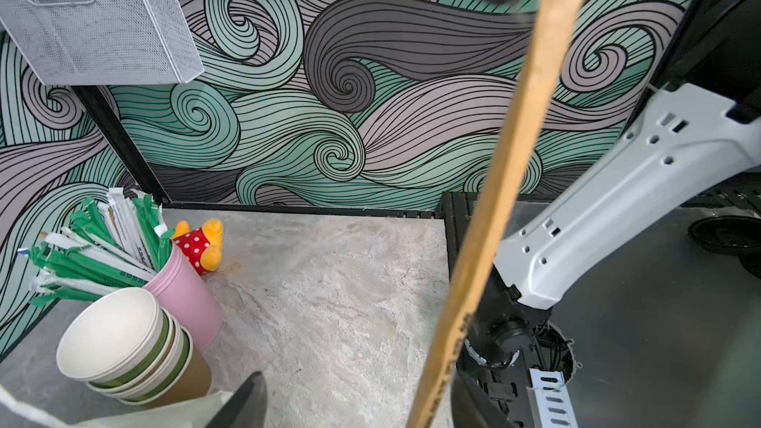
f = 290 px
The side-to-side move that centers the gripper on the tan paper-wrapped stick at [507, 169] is 0.026 m to the right.
